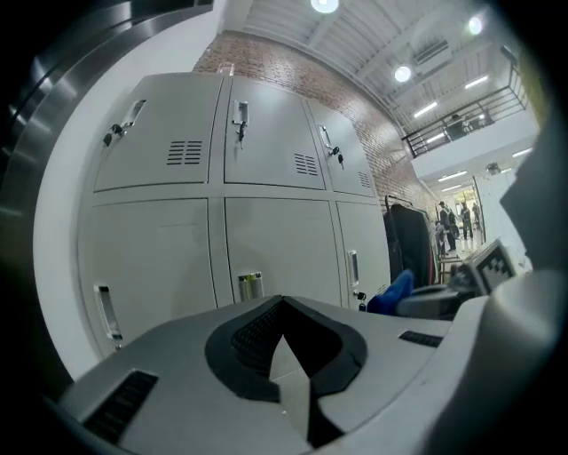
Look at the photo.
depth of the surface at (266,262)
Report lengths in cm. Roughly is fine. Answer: 25 cm
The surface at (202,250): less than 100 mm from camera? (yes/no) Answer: No
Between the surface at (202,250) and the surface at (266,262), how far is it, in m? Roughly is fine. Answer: 0.12 m
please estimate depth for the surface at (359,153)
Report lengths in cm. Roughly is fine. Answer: 50 cm
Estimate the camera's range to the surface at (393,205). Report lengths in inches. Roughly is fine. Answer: 41 in
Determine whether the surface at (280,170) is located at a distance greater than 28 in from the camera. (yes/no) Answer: No
